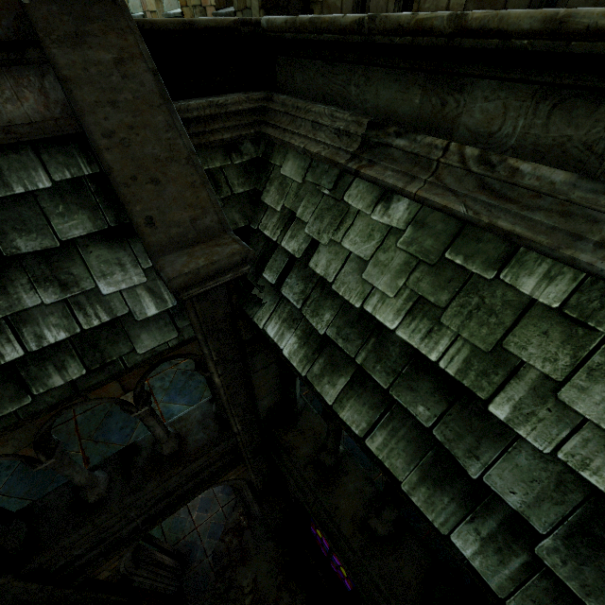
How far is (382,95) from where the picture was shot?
2.51 metres

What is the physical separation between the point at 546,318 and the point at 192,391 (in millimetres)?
6100

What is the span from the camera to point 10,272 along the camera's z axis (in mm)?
2457

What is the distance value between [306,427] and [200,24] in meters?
5.09

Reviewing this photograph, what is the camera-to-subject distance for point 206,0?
24.0 feet

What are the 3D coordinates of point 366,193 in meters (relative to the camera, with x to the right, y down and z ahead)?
(0.53, -0.91, 2.52)

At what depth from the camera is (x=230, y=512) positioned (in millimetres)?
9109

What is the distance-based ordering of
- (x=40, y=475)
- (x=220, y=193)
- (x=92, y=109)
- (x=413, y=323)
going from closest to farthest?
(x=413, y=323)
(x=92, y=109)
(x=220, y=193)
(x=40, y=475)

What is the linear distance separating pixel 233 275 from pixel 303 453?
125 inches

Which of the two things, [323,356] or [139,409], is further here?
[139,409]

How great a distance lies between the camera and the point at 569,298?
1621 millimetres

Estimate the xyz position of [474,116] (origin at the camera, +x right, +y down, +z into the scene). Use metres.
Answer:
(1.16, -1.26, 2.04)

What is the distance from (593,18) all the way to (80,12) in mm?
3234

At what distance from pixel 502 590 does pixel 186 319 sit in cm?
297

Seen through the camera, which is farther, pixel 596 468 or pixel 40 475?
pixel 40 475

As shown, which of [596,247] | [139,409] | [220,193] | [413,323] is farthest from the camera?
[139,409]

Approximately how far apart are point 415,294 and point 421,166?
0.99m

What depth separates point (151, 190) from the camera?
7.85ft

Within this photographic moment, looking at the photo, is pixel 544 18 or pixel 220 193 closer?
pixel 544 18

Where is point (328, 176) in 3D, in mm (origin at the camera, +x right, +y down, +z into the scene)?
(238, -1156, 2771)

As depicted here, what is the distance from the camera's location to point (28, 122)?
2604 millimetres

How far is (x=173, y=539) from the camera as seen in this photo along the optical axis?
340 inches

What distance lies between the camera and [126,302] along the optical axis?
281cm
